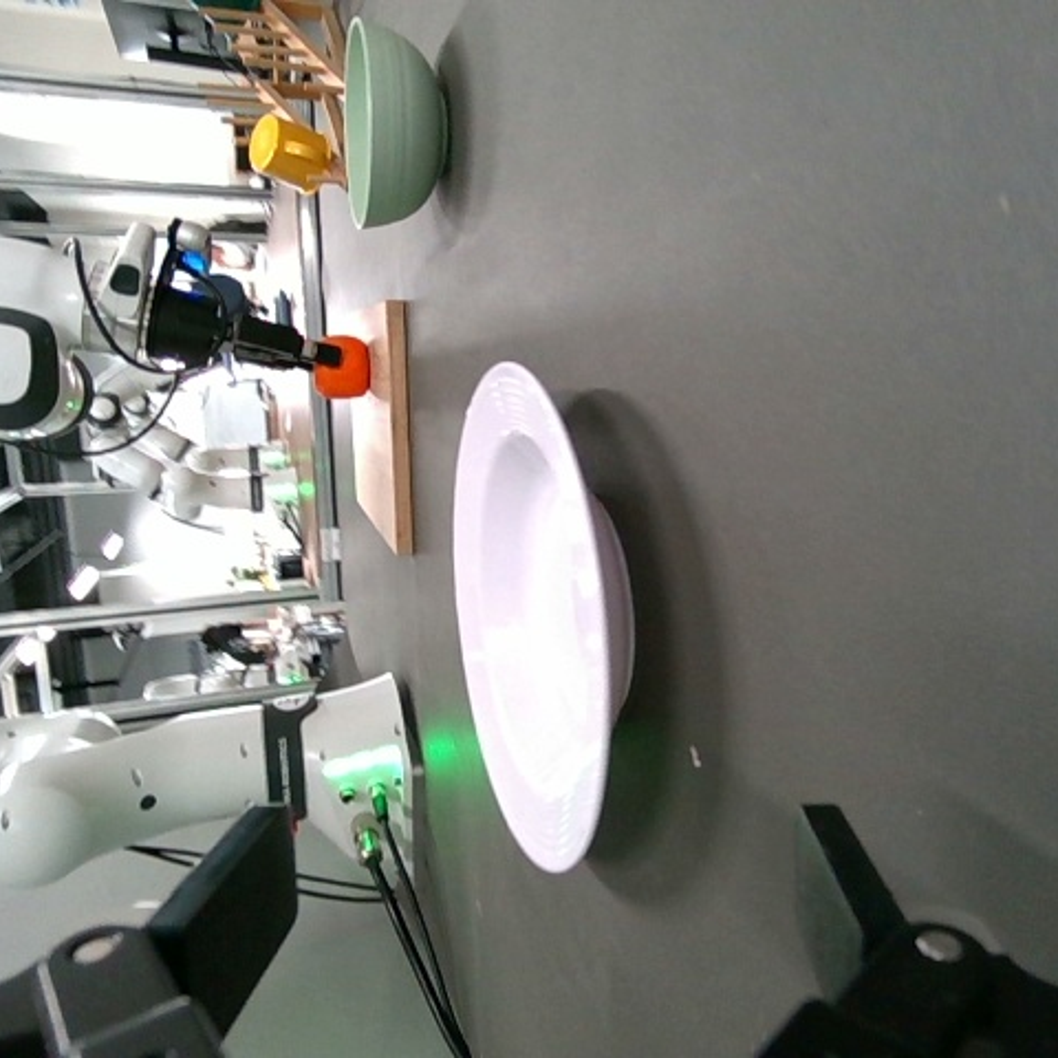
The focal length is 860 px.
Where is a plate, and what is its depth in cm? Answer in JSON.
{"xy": [541, 563], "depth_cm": 41.7}
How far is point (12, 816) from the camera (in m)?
0.72
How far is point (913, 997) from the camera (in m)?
0.10
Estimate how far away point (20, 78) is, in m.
1.82
